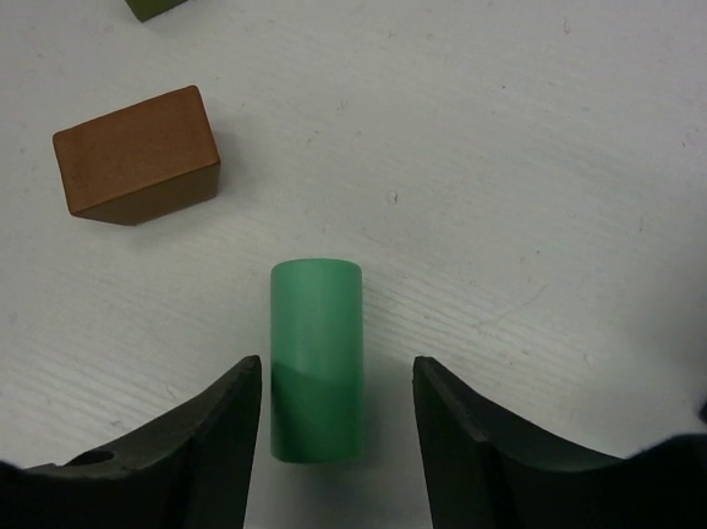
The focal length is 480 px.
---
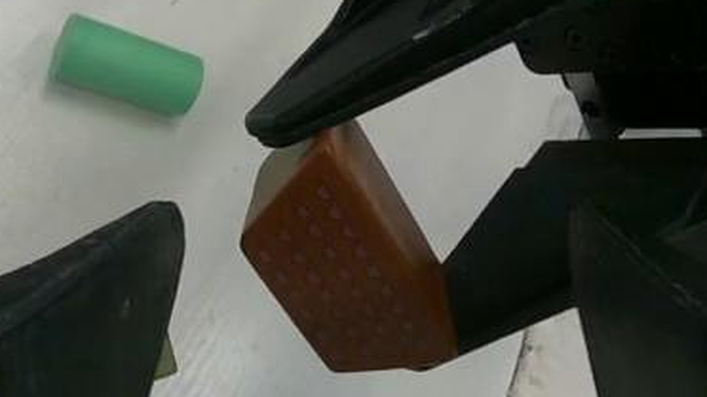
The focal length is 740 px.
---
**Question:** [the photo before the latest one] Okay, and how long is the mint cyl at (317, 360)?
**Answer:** Approx. 58 millimetres

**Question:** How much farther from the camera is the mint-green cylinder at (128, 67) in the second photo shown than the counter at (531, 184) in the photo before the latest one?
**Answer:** 156 millimetres

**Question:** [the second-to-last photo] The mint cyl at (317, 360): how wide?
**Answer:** Approx. 27 millimetres

